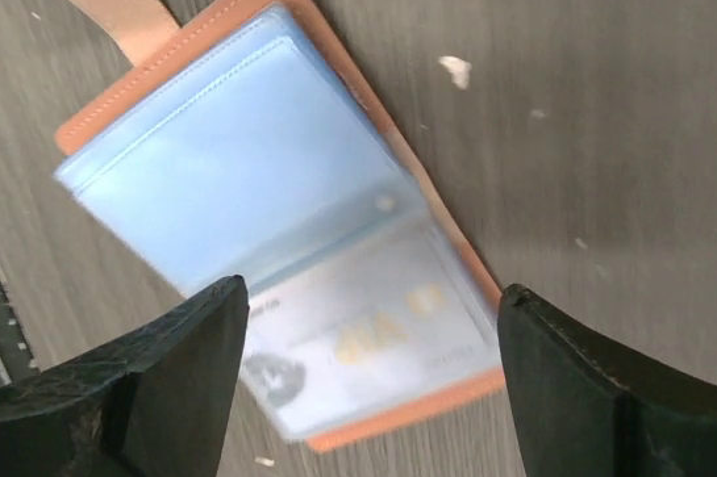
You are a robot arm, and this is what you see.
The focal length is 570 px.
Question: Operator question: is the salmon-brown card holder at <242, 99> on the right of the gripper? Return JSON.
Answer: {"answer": false}

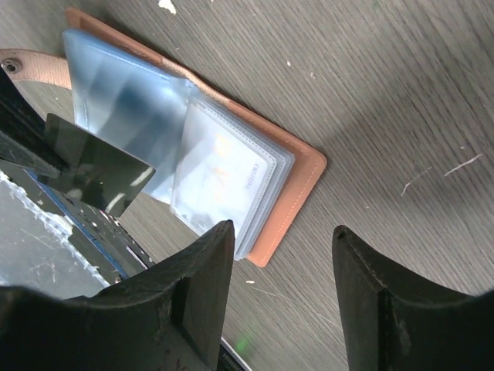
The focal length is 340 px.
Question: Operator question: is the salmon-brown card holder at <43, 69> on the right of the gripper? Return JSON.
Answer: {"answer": false}

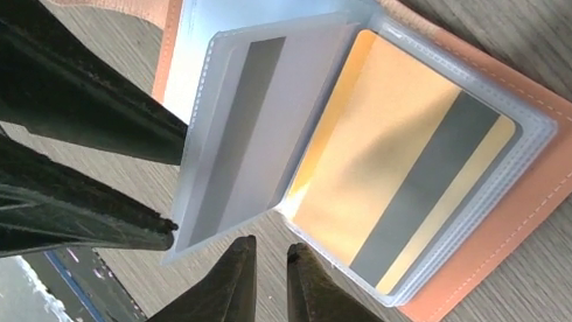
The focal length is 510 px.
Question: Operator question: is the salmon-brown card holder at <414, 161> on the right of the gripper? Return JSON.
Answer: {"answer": true}

